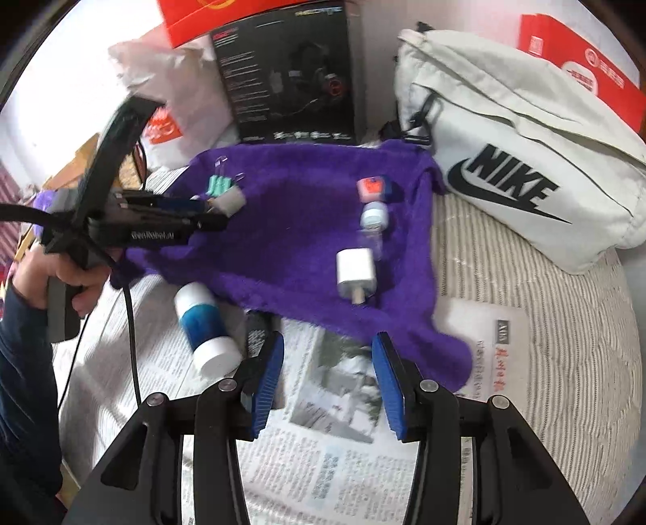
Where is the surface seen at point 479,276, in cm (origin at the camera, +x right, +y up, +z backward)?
(14.1, -0.1, -20.1)

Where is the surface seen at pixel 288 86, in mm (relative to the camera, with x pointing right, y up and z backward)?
(-58, 273, -278)

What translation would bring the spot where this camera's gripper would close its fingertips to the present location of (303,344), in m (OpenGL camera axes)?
(-0.020, -0.017, -0.056)

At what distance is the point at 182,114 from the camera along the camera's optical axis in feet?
0.908

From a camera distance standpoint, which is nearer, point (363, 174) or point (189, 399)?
point (189, 399)

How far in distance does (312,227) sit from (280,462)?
0.690ft

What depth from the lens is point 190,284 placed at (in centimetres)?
18.7

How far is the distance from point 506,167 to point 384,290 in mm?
170

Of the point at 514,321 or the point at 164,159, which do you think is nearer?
the point at 514,321

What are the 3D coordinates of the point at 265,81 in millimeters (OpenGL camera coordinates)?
(-92, 286, -275)

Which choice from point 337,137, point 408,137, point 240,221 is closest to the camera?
point 408,137

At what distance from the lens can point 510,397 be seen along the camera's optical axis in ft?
0.440

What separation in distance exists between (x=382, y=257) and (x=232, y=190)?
181 mm

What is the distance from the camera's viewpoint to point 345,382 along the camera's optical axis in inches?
6.53

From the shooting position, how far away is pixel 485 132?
0.565 ft

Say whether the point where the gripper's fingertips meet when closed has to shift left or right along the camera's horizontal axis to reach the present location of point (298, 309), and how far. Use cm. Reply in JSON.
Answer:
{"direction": "left", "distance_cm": 2.2}

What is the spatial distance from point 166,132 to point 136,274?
0.241 meters

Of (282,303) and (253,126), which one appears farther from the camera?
(253,126)

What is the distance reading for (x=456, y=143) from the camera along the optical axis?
200mm

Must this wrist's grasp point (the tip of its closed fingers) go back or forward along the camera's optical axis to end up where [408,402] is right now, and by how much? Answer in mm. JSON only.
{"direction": "back", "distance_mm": 58}

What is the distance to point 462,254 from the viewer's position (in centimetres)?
21.7

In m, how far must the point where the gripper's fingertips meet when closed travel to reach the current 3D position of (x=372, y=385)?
0.061

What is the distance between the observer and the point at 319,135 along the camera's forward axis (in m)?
0.345

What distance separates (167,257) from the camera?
23.4 cm

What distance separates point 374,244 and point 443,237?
0.085 metres

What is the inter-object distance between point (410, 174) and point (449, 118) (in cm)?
8.0

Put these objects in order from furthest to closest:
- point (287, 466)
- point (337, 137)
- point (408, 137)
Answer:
point (337, 137) > point (408, 137) > point (287, 466)
